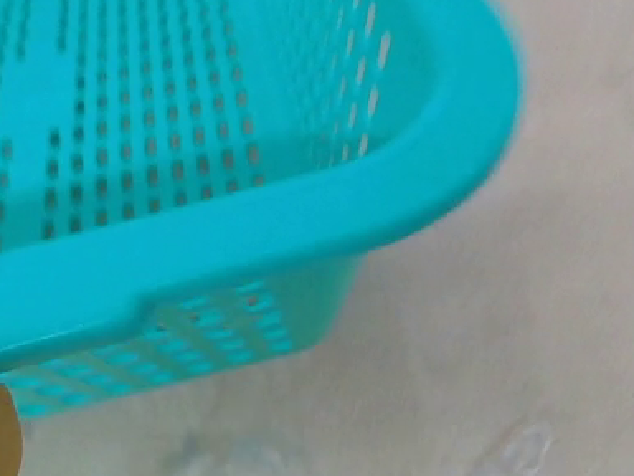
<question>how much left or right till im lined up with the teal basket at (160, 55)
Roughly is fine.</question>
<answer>82 mm to the left</answer>
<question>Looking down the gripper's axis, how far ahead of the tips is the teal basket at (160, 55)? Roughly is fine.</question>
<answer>~213 mm</answer>
